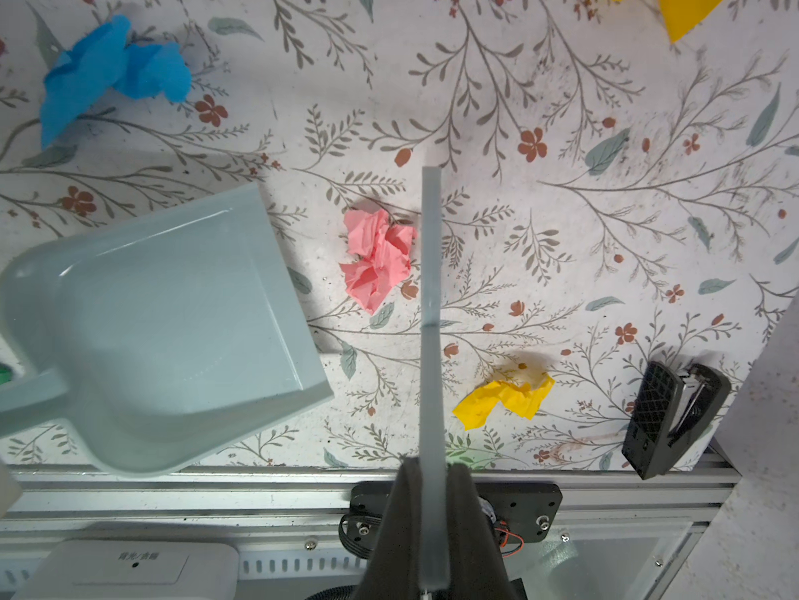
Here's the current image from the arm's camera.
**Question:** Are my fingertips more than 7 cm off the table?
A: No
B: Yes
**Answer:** B

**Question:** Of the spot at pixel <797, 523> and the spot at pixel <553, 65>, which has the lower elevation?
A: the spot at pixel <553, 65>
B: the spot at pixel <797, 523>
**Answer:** A

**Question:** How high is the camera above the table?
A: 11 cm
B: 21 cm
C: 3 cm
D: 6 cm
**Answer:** B

